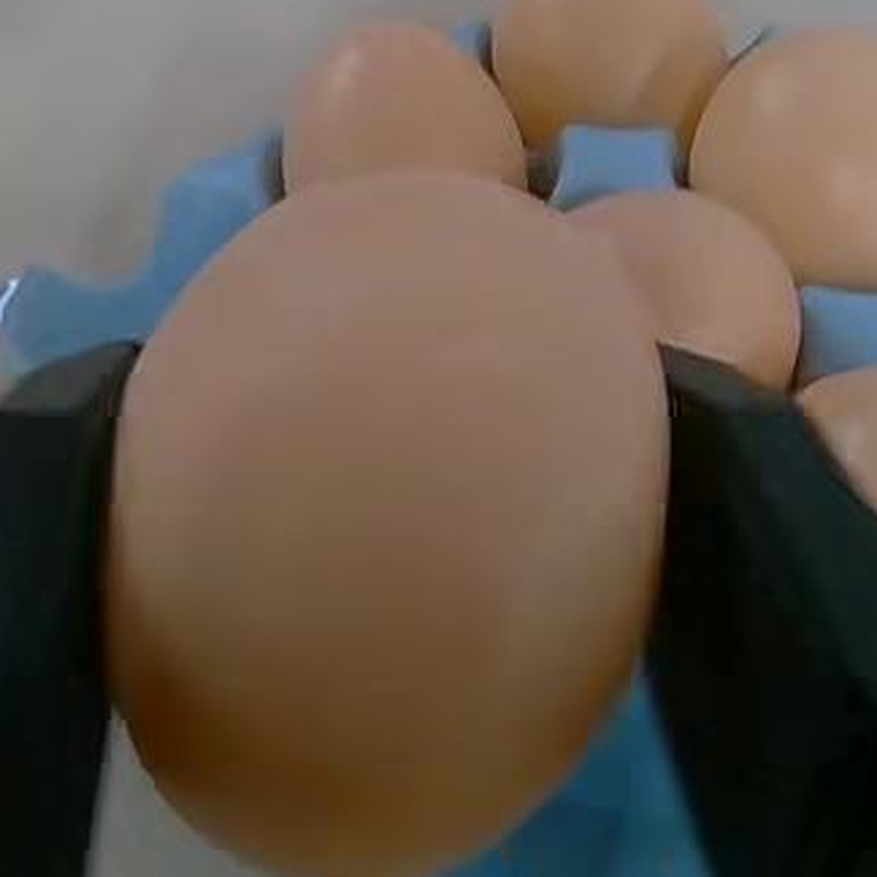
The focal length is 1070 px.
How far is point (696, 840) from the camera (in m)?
0.08
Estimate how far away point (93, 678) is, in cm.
7.1
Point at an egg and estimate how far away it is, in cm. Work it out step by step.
Pixel: (391, 464)
Edges: (109, 509), (660, 549)
Size in pixels = sqrt((660 - 109)**2 + (549 - 509)**2) = 552 px
True size ~ 3.9 cm
Depth = focal length * true size / size in pixels = 1070 * 3.9 / 552 = 7.6 cm
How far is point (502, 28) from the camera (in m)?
0.20
